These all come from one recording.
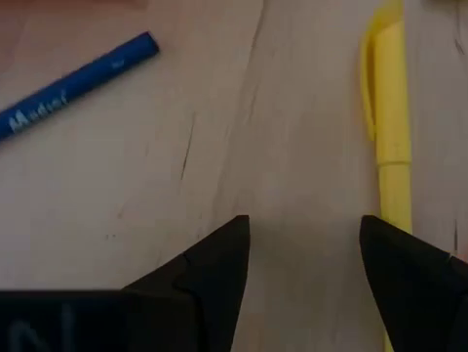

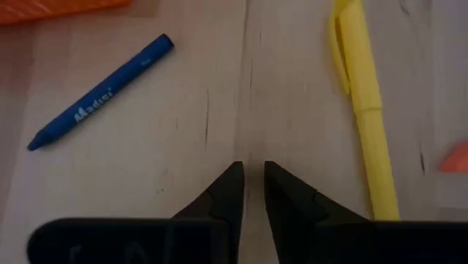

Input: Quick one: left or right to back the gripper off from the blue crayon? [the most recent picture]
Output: Right
